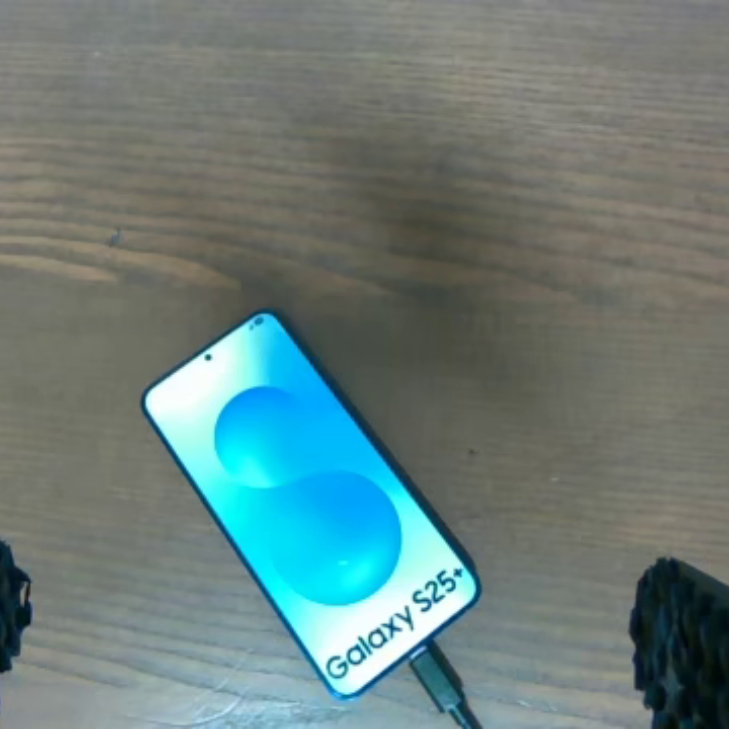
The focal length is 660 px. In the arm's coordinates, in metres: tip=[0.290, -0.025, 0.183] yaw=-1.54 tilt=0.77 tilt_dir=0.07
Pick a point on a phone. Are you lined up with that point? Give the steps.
Phone: pixel (347, 547)
Spot straight below the gripper: (338, 586)
Gap right in the image: about 0.003 m
Gap up in the image: about 0.016 m
Image right, in the arm's axes = (cos(yaw), sin(yaw)) = (cos(-1.54), sin(-1.54)) = (0.031, -1.000)
Image up, in the arm's axes = (-sin(yaw), cos(yaw)) = (1.000, 0.031)
Move = gap right * image right + gap up * image up = 0.003 * (0.031, -1.000) + 0.016 * (1.000, 0.031) = (0.016, -0.003) m
Goal = tip + move = (0.290, -0.025) + (0.016, -0.003) = (0.306, -0.028) m
Length of the move = sqrt(0.016^2 + (-0.003)^2) = 0.016 m
Lined up (within 0.02 m)? 0.016 < 0.02, so yes
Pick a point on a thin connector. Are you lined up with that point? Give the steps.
Thin connector: pixel (432, 667)
Spot straight below the gripper: (338, 586)
Gap right in the image: about 0.038 m
Gap up in the image: about -0.030 m
Image right, in the arm's axes = (cos(yaw), sin(yaw)) = (cos(-1.54), sin(-1.54)) = (0.031, -1.000)
Image up, in the arm's axes = (-sin(yaw), cos(yaw)) = (1.000, 0.031)
Move = gap right * image right + gap up * image up = 0.038 * (0.031, -1.000) + (-0.030) * (1.000, 0.031) = (-0.029, -0.039) m
Goal = tip + move = (0.290, -0.025) + (-0.029, -0.039) = (0.261, -0.064) m
Length of the move = sqrt((-0.029)^2 + (-0.039)^2) = 0.049 m
Lined up (within 0.02 m)? 0.049 >= 0.02, so no
